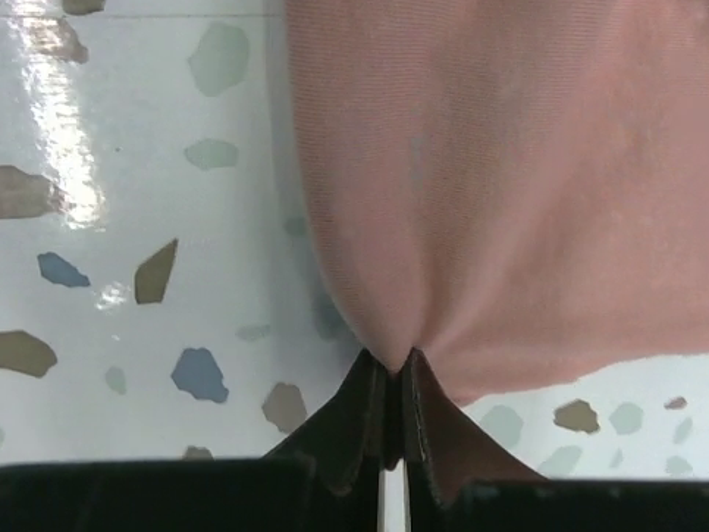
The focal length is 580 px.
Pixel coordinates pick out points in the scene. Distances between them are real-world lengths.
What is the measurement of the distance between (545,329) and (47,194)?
129mm

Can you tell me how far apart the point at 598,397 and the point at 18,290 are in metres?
0.168

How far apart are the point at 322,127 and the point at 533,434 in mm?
122

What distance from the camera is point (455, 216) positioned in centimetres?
14.3

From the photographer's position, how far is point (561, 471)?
0.194 m

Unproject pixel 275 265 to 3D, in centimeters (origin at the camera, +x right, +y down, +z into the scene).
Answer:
(-1.9, 0.0, 14.5)

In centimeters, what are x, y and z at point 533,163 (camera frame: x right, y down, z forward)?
(4.4, -2.5, 14.1)

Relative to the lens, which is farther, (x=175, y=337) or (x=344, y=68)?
(x=175, y=337)

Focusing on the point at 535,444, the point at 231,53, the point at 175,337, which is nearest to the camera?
the point at 231,53

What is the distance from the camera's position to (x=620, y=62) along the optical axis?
13.7 cm

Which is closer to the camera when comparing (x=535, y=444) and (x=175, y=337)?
(x=175, y=337)

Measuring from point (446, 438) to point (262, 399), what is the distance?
0.274ft

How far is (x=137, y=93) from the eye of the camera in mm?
125

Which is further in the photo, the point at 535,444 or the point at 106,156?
the point at 535,444

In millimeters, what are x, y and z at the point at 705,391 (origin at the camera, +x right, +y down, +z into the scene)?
(124, 44, 192)

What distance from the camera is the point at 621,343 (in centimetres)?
17.1

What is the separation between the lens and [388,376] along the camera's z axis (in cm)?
12.8

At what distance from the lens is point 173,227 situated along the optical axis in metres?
0.138

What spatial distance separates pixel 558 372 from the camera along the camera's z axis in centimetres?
17.1

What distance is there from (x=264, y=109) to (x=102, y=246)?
0.159 ft

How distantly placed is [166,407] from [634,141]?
141mm

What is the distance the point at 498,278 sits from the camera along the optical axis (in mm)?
152

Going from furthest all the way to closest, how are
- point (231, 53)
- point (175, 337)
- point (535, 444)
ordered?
1. point (535, 444)
2. point (175, 337)
3. point (231, 53)
